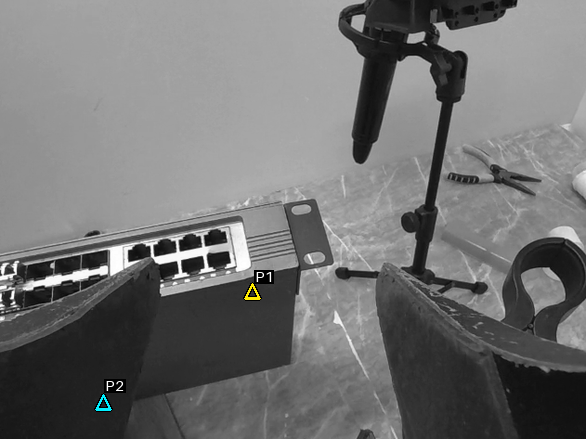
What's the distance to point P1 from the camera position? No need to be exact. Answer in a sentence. The estimated depth of point P1 from the camera is 226 mm.
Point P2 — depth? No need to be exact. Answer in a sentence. Looking through the camera, point P2 is about 101 mm away.
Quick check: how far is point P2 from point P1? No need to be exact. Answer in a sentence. The estimated distance from point P1 to point P2 is 128 mm.
